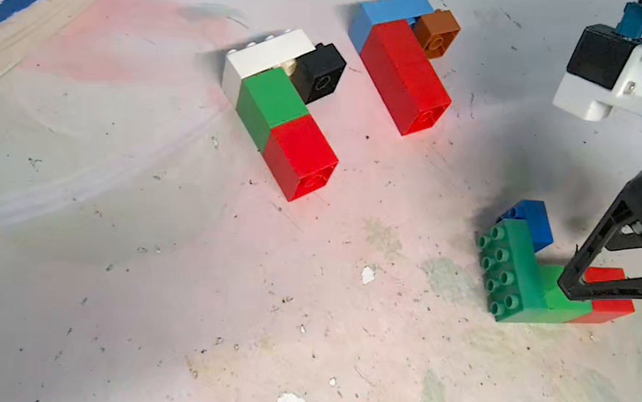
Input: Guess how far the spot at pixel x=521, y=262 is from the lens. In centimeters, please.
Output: 34.3
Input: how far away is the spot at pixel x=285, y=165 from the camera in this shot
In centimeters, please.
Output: 33.1
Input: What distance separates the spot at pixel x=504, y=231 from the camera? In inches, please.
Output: 14.0
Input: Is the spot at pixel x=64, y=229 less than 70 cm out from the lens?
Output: Yep.
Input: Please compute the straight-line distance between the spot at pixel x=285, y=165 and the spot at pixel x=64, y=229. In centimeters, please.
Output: 13.8
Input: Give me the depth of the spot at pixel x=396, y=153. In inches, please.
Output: 15.4
